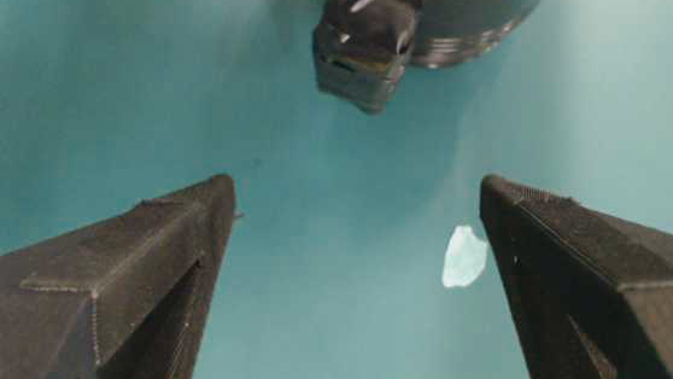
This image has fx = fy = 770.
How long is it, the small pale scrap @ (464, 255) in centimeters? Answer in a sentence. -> I'd put the small pale scrap @ (464, 255) at 1.8 cm.
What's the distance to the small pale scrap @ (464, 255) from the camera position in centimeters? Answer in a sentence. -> It's about 23.2 cm away.
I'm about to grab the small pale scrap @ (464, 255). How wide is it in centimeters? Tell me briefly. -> Maybe 1.2 cm.
